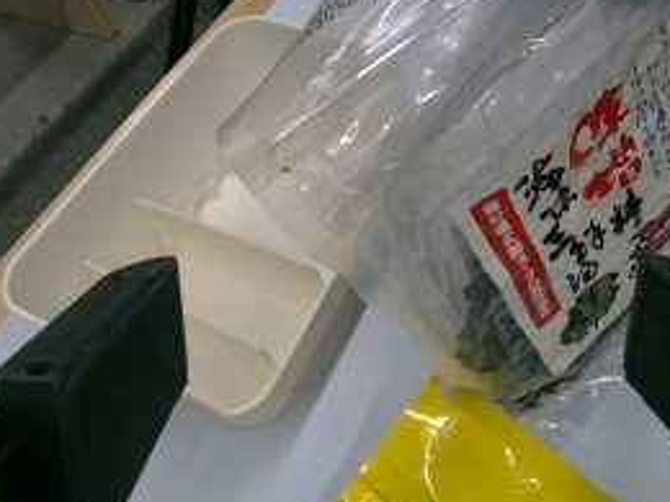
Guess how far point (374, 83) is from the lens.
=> Depth: 0.157 m.
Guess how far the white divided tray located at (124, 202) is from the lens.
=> Depth: 0.335 m.
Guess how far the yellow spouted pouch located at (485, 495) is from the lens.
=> Depth: 0.263 m.
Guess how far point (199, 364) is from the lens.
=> Depth: 0.328 m.
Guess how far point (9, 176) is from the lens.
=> Depth: 1.347 m.
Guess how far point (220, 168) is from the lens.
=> Depth: 0.406 m.
